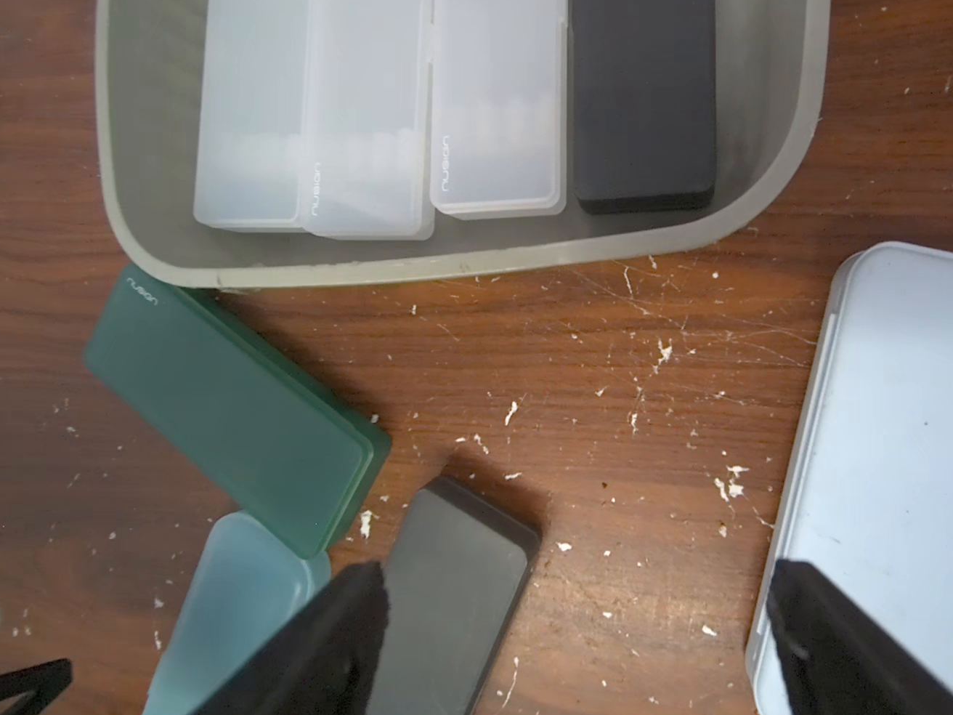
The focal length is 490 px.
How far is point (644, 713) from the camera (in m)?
0.244
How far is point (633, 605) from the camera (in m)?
0.249
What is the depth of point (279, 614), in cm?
27.2
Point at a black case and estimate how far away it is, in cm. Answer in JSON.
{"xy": [643, 153], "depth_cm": 22.6}
